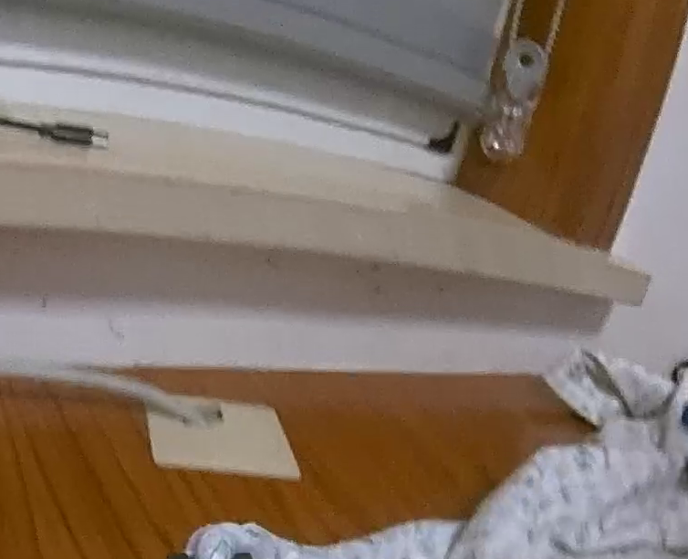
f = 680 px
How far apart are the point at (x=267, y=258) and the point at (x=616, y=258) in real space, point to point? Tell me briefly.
Around 29.8 cm.
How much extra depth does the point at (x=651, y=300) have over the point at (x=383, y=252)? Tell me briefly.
By about 28.0 cm.
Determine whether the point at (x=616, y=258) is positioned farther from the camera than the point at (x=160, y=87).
Yes.
